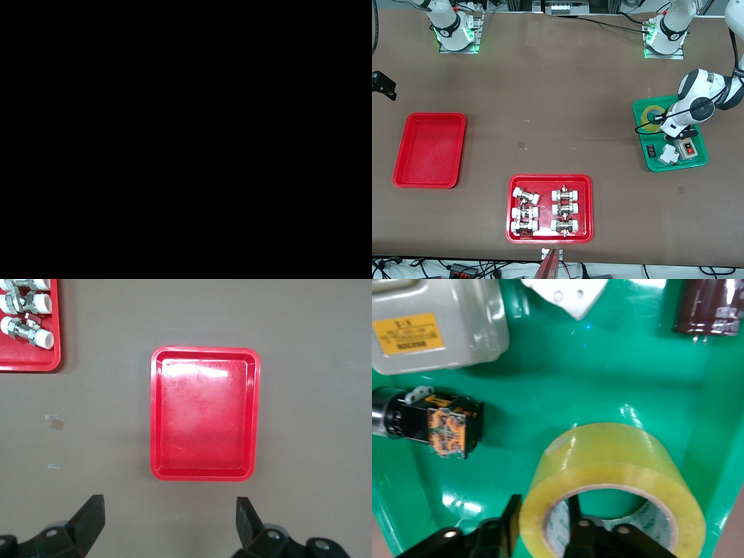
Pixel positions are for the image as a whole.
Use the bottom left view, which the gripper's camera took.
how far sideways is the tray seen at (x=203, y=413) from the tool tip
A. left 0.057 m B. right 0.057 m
B
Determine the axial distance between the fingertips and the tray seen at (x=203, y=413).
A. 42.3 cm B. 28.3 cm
A
